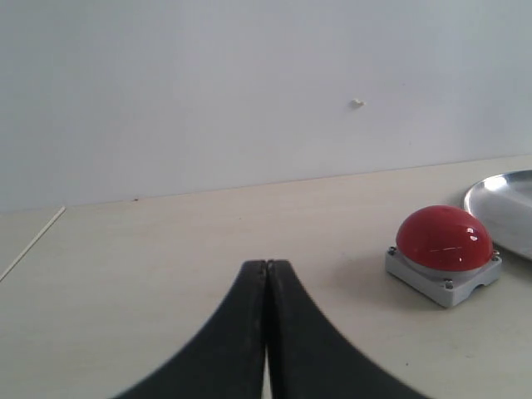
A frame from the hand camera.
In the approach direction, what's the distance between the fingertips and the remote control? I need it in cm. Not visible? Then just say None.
None

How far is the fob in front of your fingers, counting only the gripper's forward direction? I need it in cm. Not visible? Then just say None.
None

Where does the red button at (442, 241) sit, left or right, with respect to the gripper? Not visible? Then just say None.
Right

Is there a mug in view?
No

